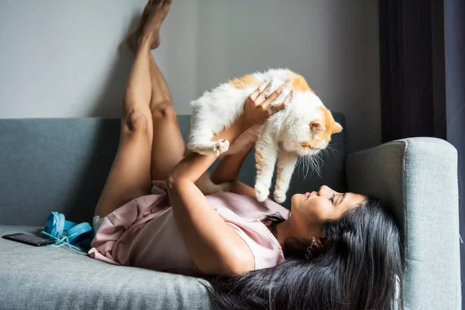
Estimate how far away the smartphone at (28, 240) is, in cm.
125.4
